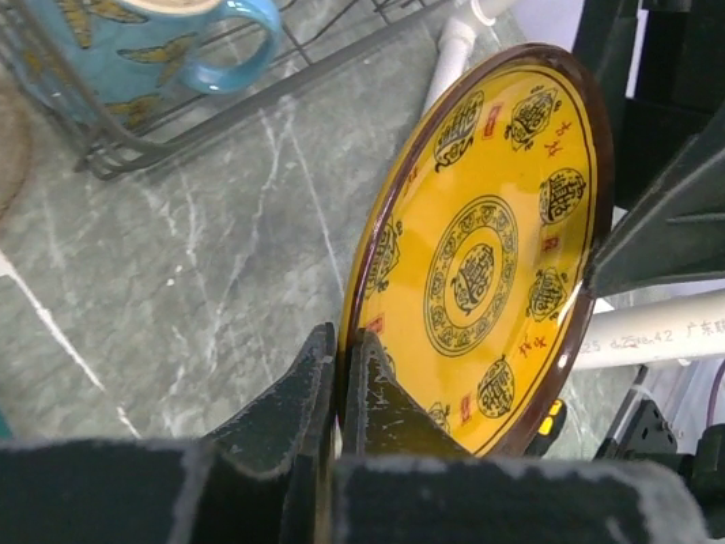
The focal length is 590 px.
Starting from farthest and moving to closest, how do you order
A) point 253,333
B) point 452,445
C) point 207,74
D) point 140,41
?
point 253,333 > point 207,74 > point 140,41 > point 452,445

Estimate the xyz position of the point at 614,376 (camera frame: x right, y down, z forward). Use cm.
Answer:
(27.1, 11.2, 62.3)

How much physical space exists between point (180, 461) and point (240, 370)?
1.168 ft

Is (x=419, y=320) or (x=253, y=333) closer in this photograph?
(x=419, y=320)

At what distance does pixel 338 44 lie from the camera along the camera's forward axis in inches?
19.86

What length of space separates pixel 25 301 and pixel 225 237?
0.126 m

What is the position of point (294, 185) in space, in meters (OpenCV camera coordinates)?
(-0.050, -0.064, 0.440)

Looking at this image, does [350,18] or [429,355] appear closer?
[429,355]

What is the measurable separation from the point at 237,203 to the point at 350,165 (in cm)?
11.1

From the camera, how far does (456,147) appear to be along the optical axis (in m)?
0.165

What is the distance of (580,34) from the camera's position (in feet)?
0.801

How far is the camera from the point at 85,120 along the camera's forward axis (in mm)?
334

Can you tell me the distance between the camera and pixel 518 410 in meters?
0.228

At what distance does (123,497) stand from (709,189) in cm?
21.4

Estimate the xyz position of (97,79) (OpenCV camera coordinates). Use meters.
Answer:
(-0.132, -0.096, 0.294)

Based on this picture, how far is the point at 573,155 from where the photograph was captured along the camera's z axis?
20.6 cm

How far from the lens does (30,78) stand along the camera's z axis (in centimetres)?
31.1

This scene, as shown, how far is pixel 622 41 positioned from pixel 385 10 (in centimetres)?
36.0

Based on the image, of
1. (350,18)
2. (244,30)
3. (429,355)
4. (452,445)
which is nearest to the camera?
(452,445)

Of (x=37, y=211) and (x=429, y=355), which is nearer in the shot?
(x=429, y=355)

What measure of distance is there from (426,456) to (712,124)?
0.570 ft

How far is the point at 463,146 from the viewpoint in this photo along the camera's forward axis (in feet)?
0.554

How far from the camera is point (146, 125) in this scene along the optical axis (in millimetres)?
380
